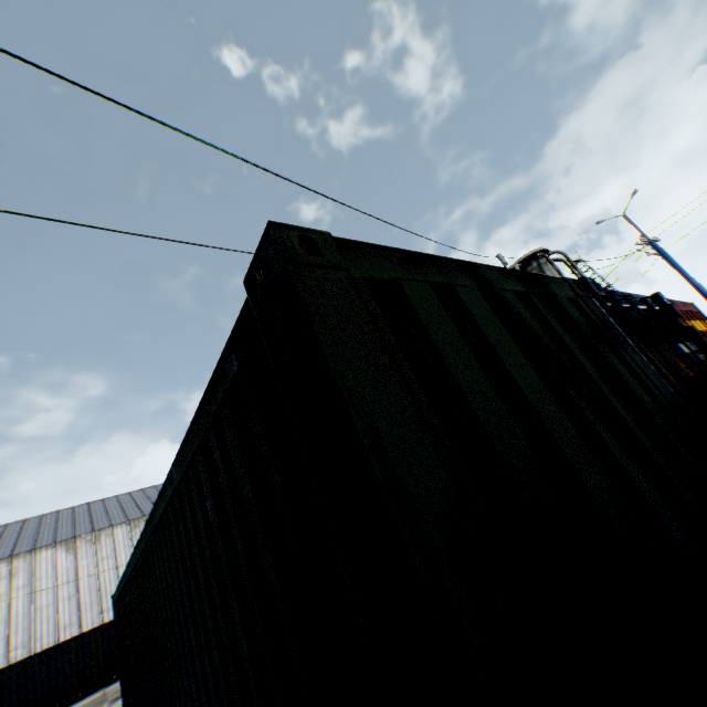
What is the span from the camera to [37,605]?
2927 centimetres

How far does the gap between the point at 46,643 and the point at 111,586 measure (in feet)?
16.5

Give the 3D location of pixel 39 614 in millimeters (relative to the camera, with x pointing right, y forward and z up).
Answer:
(-25741, 28953, -21398)

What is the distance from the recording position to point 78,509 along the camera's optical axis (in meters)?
41.9

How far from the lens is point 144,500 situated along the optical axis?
42.4 m

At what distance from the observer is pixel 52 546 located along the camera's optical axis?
32.4 metres

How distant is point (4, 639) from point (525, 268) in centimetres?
4363

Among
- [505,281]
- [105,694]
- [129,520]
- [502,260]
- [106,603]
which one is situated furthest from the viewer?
[129,520]

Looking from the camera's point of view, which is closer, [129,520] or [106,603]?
[106,603]

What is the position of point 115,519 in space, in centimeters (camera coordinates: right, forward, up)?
(-2492, 3700, -1740)

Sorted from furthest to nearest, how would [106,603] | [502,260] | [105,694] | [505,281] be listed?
[106,603]
[105,694]
[502,260]
[505,281]

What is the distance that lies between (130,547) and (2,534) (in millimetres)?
14332

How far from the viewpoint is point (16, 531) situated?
36812mm

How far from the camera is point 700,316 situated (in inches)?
227

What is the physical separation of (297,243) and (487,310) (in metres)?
0.95

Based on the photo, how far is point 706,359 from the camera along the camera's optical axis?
3.75m

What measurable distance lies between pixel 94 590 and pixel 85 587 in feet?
2.65

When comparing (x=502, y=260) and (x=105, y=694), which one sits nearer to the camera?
(x=502, y=260)

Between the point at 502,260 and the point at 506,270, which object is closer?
the point at 506,270

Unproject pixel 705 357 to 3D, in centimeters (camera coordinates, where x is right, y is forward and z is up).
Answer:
(377, 379, -4)

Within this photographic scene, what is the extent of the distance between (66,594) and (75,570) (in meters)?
1.89

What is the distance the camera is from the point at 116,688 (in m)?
16.8

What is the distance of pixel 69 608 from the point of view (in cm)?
2992
